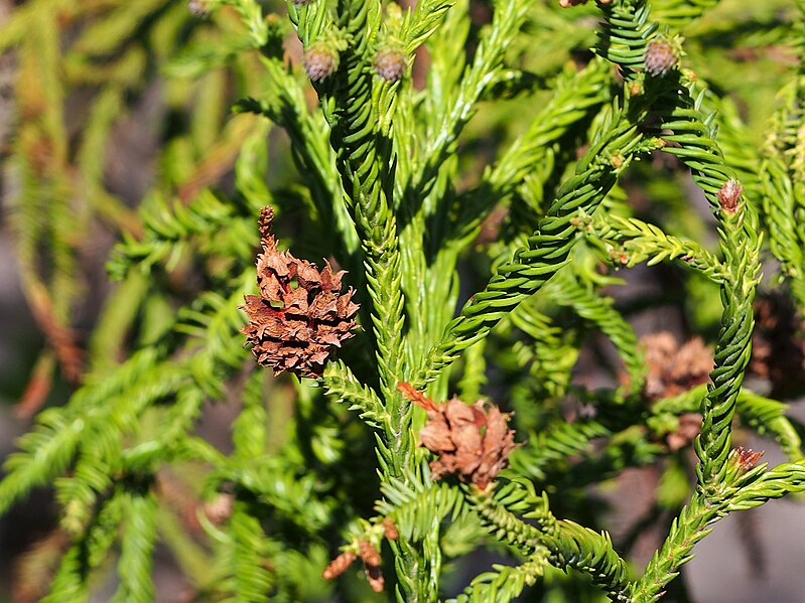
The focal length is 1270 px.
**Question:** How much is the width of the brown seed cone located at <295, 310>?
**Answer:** Approx. 1.8 cm

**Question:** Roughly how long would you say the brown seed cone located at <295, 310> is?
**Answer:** Approx. 2.8 cm

